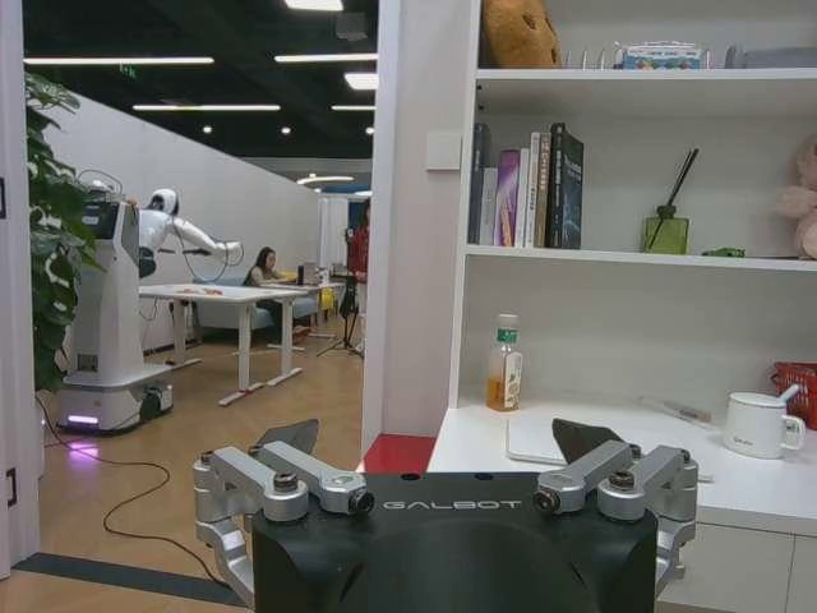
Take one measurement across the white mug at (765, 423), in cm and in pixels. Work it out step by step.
Physical span ~ 10.7 cm
Opposite edges: (759, 457), (771, 396)
Span in the image = sqrt((771 - 759)**2 + (457 - 396)**2) = 62 px
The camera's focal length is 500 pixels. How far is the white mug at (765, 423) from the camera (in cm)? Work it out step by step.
Depth = focal length * physical span / span in the image = 500 * 10.7 / 62 = 86.3 cm
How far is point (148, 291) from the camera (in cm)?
354.4
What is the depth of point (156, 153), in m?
4.819
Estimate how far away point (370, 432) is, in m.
1.338
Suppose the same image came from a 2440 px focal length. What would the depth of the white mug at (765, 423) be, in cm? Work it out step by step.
Depth = focal length * physical span / span in the image = 2440 * 10.7 / 62 = 421.1 cm
